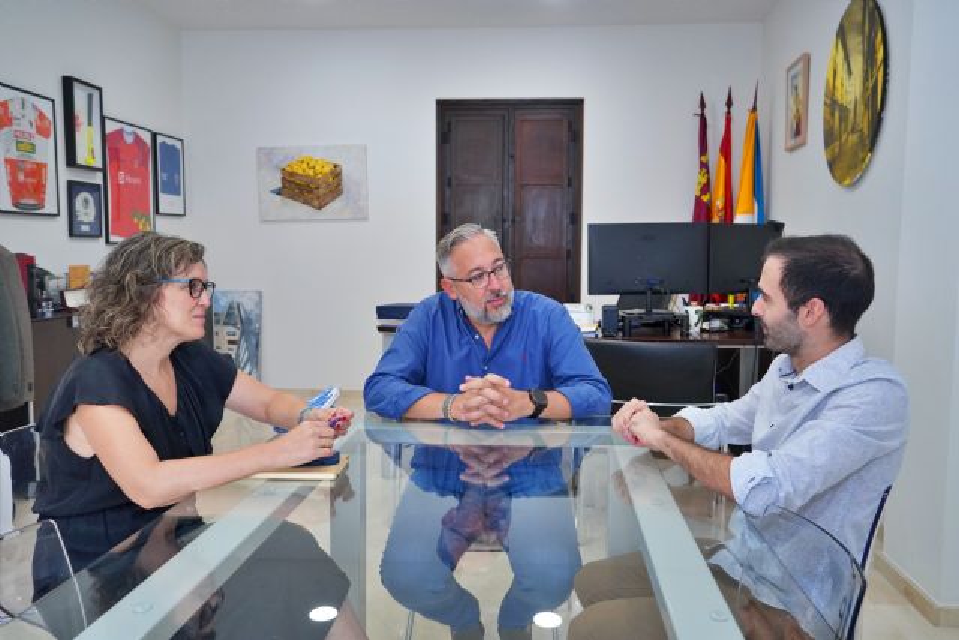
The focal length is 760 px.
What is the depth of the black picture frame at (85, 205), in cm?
500.8
